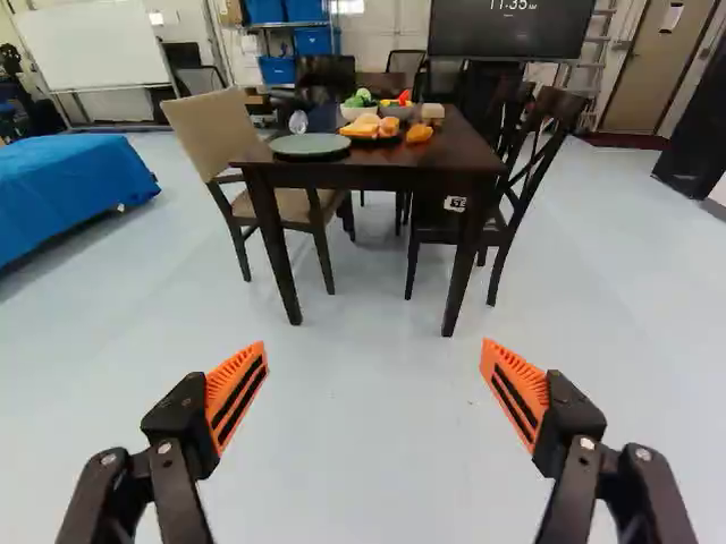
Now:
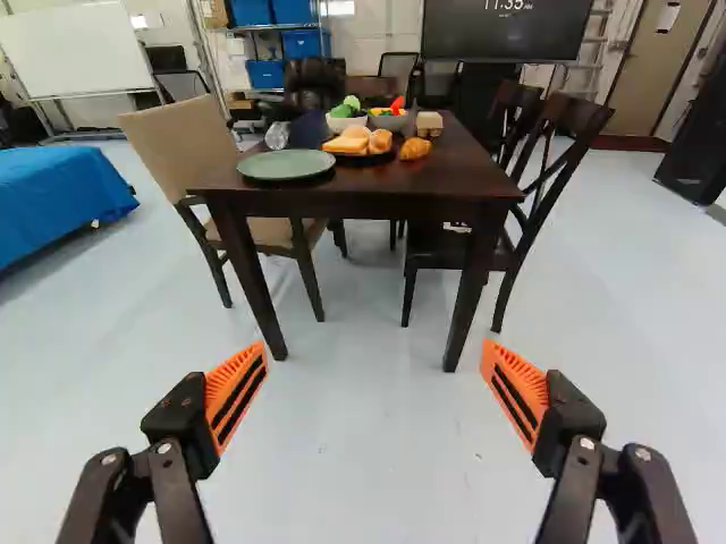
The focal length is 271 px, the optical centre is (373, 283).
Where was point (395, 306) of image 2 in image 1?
[399, 280]
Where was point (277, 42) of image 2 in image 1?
[288, 39]
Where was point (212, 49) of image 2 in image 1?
[227, 45]
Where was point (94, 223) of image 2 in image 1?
[120, 207]
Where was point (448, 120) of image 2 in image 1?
[450, 111]
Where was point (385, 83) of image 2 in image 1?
[392, 79]
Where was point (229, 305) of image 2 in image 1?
[249, 279]
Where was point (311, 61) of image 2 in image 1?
[322, 58]
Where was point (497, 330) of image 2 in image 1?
[492, 303]
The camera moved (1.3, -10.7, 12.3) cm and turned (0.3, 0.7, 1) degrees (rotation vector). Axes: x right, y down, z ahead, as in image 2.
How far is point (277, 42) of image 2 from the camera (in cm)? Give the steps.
Same point in image 1: (288, 39)
Lens distortion: small
Without the rotation = (288, 39) rotated by (-0.3, -0.7, -1) degrees = (281, 42)
Shift in x = 281 − 277 = 4 px, too small to triangulate
Depth by eye ≈ 354.1 cm
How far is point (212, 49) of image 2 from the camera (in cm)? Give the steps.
Same point in image 1: (227, 45)
Lens distortion: small
Without the rotation = (227, 45) rotated by (-0.3, -0.7, -1) degrees = (219, 49)
Shift in x = 219 − 212 = 7 px, too small to triangulate
Depth by eye ≈ 315.0 cm
